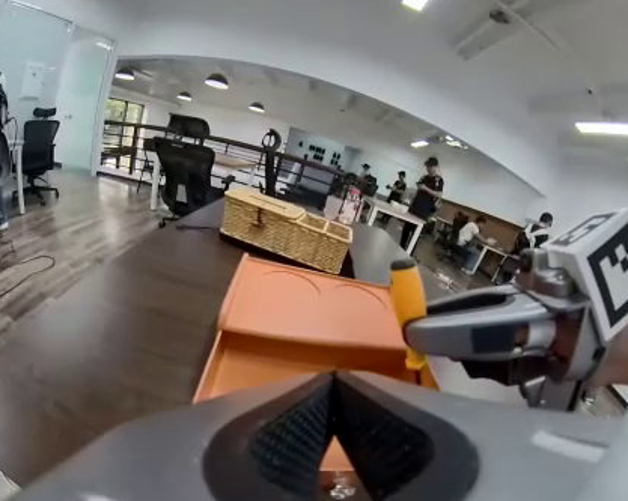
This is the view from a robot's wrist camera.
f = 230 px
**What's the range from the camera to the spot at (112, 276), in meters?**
0.289 m

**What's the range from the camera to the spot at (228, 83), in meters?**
3.663 m

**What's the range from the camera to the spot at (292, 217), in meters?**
0.502 m

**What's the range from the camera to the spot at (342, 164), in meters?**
4.287 m

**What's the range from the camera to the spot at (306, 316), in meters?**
0.254 m

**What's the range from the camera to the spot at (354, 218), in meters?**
1.087 m

